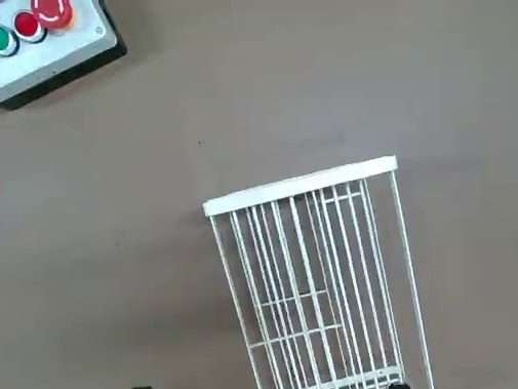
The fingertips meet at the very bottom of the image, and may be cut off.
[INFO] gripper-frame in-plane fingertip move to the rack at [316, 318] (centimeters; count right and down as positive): 3.4, 8.9
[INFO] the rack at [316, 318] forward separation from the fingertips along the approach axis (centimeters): 38.9
